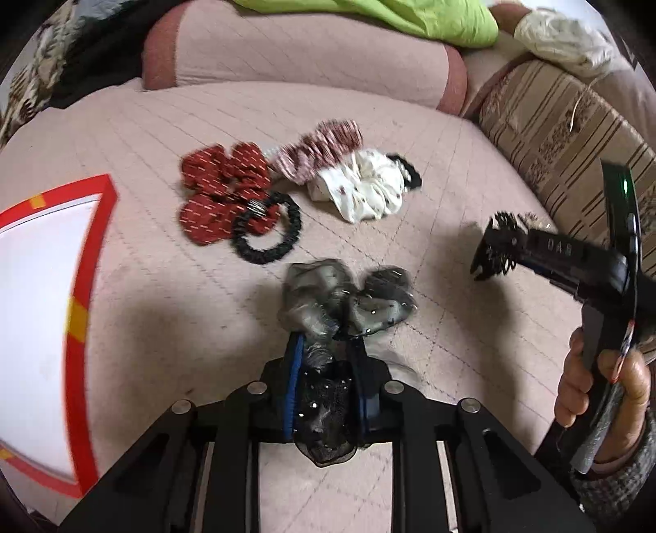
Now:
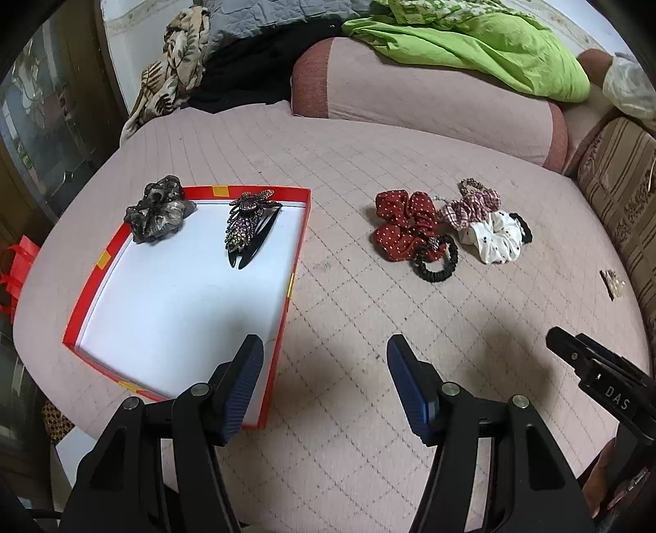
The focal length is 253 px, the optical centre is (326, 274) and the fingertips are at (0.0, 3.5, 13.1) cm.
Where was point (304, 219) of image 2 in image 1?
[101, 214]
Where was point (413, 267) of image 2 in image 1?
[236, 248]
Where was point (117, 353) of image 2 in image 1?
out of view
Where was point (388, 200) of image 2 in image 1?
[191, 163]
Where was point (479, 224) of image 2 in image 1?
[332, 170]
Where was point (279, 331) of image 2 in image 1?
[66, 376]
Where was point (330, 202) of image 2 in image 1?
[141, 183]
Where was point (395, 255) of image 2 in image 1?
[202, 236]
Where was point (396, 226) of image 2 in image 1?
[203, 196]
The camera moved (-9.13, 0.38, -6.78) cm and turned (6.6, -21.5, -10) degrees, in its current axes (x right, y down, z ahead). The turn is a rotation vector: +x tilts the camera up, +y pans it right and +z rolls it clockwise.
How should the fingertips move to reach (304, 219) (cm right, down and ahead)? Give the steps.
Match in image 1: (101, 214)
Lens distortion: too large to triangulate
Depth by eye ≈ 27.6 cm
Right of the camera = (x - centre x) * depth / focal length = (304 - 326) * 27.6 / 253 = -2.4 cm
Down from the camera = (y - centre y) * depth / focal length = (219 - 274) * 27.6 / 253 = -6.0 cm
From the fingertips = (right, down, depth) - fingertips = (-2.4, -6.0, 27.6) - (0.0, 3.5, 13.1) = (-2.4, -9.5, 14.5) cm
Between the fingers? no
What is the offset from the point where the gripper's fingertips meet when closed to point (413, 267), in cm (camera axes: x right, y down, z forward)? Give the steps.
Match in image 1: (236, 248)
Lens distortion: too large to triangulate
Depth by eye ≈ 26.9 cm
Right of the camera ≈ 9.7 cm
Down from the camera ≈ -0.7 cm
From the fingertips = (right, down, depth) - fingertips = (9.7, -0.7, 26.9) - (0.0, 3.5, 13.1) = (9.7, -4.2, 13.8) cm
Between the fingers? no
